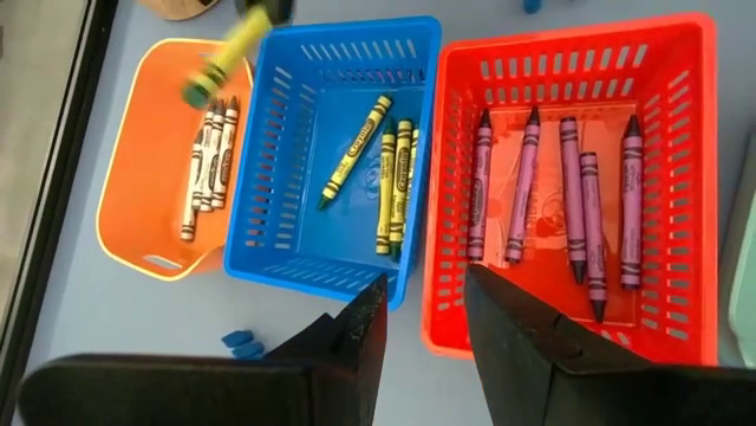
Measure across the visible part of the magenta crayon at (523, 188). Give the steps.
Physical size ~ 9.1 cm
Opposite edges: (512, 263), (537, 106)
Apparent size = sqrt((537 - 512)**2 + (263 - 106)**2) = 159 px
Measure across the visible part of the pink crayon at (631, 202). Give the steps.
Physical size ~ 9.1 cm
Opposite edges: (630, 289), (633, 115)
Apparent size = sqrt((633 - 630)**2 + (289 - 115)**2) = 174 px
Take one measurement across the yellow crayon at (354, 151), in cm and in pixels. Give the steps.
Physical size ~ 8.8 cm
Opposite edges: (320, 208), (388, 96)
Apparent size = sqrt((388 - 320)**2 + (208 - 96)**2) = 131 px
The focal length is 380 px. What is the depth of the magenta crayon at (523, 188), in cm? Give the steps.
Distance from the camera = focal length * physical size / apparent size = 380 * 9.1 / 159 = 21.7 cm
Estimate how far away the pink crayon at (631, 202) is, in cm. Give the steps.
Distance from the camera = focal length * physical size / apparent size = 380 * 9.1 / 174 = 19.9 cm
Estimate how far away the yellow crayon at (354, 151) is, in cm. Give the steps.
Distance from the camera = focal length * physical size / apparent size = 380 * 8.8 / 131 = 25.5 cm
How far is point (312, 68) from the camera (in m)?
0.26
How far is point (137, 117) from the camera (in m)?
0.27
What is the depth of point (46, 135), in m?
0.40
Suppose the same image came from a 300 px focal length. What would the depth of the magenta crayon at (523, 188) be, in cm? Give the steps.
Distance from the camera = focal length * physical size / apparent size = 300 * 9.1 / 159 = 17.2 cm
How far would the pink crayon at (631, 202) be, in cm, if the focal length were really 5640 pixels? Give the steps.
Distance from the camera = focal length * physical size / apparent size = 5640 * 9.1 / 174 = 295.0 cm
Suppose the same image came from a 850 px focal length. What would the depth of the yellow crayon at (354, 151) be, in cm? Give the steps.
Distance from the camera = focal length * physical size / apparent size = 850 * 8.8 / 131 = 57.1 cm
